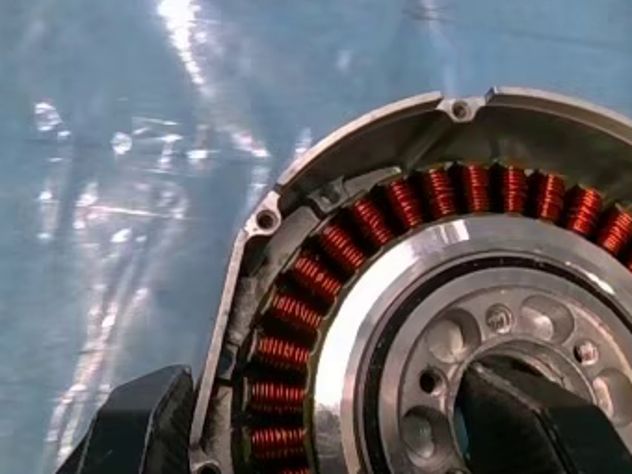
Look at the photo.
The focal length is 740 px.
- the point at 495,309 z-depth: 10.8 centimeters
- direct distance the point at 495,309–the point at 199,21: 7.9 centimeters
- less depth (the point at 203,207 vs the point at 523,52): the point at 203,207
